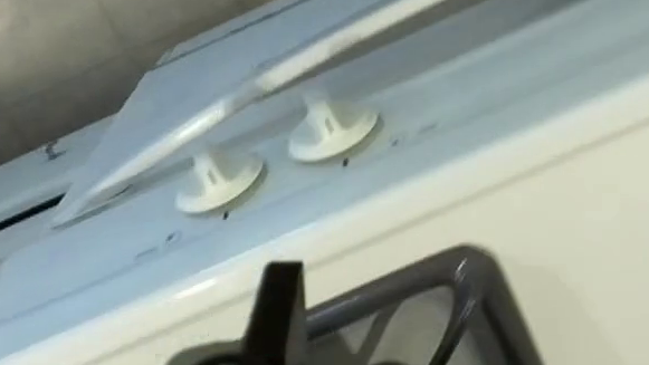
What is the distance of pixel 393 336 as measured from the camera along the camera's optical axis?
18.13 inches

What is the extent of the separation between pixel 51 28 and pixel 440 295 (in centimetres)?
104.6

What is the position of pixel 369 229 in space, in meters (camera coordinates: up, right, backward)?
(-0.025, 0.024, -0.427)

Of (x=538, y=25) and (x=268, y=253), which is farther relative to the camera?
(x=538, y=25)

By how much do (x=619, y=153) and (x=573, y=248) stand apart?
2.26 inches

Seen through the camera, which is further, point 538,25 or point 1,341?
point 538,25

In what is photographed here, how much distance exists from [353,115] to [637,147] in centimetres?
16.1

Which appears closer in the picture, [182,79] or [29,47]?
[182,79]

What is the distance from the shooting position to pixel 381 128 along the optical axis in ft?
1.591

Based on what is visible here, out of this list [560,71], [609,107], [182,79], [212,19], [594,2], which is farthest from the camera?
[212,19]

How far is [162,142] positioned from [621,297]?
323 millimetres

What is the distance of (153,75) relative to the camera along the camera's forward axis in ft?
3.314

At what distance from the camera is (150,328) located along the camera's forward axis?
0.452 m

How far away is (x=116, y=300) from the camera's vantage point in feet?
1.483

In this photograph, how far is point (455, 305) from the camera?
17.52 inches

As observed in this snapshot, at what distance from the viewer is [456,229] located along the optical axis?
43.0 centimetres

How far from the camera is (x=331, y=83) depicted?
0.588 meters

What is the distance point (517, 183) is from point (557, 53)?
0.101m

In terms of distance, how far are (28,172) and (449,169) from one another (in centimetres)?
79.8

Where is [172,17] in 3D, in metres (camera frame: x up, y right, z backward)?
(0.262, -0.239, -1.318)

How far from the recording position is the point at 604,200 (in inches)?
16.94

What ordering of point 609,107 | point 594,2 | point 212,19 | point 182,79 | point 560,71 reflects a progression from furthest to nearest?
point 212,19 → point 182,79 → point 594,2 → point 560,71 → point 609,107

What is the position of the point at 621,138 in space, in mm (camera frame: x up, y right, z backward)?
(23, 155, -420)
